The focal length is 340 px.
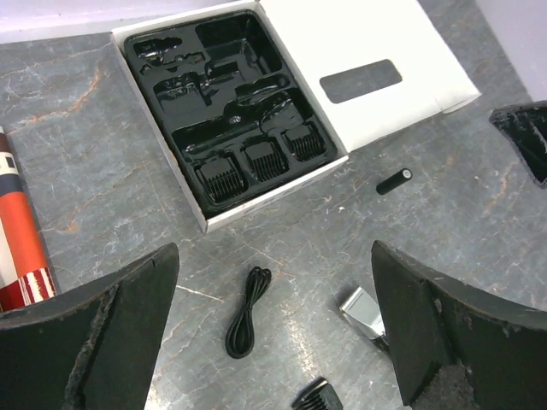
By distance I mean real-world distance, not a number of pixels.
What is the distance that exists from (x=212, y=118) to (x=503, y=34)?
664 mm

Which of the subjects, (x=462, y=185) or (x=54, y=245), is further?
(x=462, y=185)

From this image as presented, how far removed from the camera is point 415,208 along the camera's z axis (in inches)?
20.56

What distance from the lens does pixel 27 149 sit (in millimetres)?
404

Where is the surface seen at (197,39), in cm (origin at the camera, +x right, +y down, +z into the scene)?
(-10.7, -22.2, 44.3)

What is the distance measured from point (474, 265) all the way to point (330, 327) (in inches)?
10.35

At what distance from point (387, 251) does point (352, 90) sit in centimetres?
48.4

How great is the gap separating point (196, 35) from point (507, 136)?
384mm

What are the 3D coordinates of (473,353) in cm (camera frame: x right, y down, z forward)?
(4.2, 3.2, 7.2)

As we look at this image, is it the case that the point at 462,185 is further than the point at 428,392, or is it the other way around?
the point at 462,185

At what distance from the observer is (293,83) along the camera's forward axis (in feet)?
1.51

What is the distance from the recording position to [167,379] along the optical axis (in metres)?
0.38

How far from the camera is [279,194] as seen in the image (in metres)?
0.42

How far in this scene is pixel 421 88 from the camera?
52.4 centimetres

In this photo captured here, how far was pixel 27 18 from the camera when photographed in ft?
1.45

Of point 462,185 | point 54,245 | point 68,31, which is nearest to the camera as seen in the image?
point 54,245

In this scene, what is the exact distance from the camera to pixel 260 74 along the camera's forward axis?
0.47 metres

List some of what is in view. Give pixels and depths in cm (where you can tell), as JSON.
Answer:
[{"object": "open white box", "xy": [273, 192], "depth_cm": 40.8}, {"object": "clipper", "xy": [363, 312], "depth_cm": 42.2}, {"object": "loose comb guard", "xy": [314, 397], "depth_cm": 39.8}, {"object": "coiled cable", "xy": [246, 312]}, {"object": "small dark bottle", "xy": [394, 181], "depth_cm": 47.3}]
